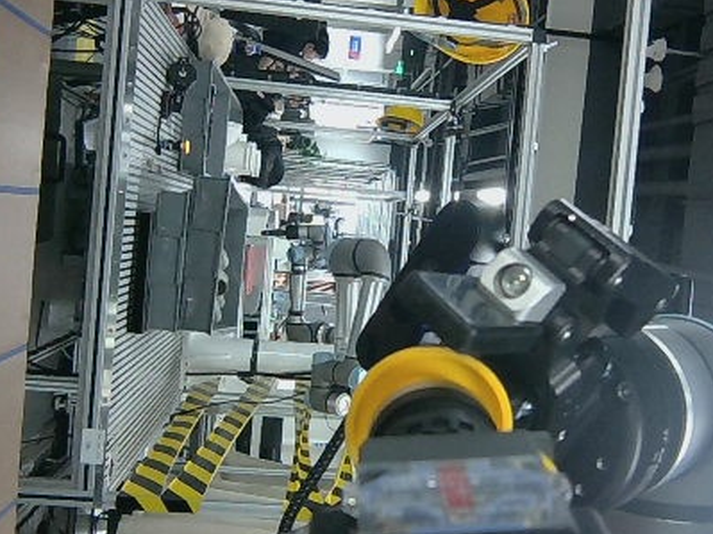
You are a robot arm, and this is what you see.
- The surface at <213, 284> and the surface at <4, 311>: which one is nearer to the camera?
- The surface at <4, 311> is closer to the camera.
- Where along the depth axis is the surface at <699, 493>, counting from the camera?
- It's roughly 14.9 inches from the lens.
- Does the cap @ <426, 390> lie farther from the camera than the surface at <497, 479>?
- yes
